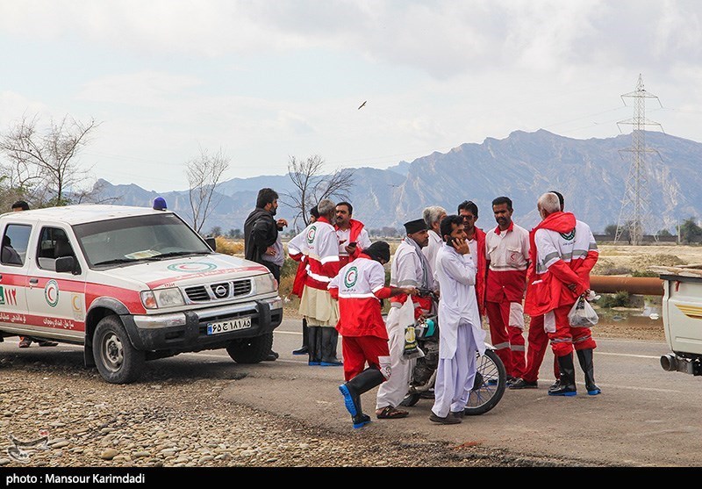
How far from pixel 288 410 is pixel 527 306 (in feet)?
8.29

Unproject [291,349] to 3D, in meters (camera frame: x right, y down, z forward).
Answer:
(-0.83, 1.48, 13.58)

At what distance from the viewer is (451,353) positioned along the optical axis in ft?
26.6

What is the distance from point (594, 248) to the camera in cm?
934

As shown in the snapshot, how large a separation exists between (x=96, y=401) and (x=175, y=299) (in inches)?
54.6

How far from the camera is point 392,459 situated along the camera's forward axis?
712 cm

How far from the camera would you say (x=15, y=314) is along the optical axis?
39.1ft

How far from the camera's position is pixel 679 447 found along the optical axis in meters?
7.09

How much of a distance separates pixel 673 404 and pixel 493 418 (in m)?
1.72

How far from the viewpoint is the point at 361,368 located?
8320mm

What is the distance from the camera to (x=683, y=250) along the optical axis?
241ft

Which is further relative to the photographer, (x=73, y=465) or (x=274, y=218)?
(x=274, y=218)

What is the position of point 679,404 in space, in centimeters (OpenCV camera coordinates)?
(298, 145, 874)

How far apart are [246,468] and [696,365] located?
3.42 meters

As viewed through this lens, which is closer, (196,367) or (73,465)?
(73,465)

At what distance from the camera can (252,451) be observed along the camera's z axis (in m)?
7.50

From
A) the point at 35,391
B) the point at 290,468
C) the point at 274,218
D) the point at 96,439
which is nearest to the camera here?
the point at 290,468

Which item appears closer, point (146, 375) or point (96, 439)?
point (96, 439)

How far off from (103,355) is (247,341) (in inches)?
70.0

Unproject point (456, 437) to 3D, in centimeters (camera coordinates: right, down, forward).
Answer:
(84, 154, 769)

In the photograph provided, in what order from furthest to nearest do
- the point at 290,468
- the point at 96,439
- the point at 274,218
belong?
the point at 274,218 > the point at 96,439 > the point at 290,468

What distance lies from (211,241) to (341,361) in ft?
7.34

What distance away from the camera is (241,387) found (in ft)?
34.0
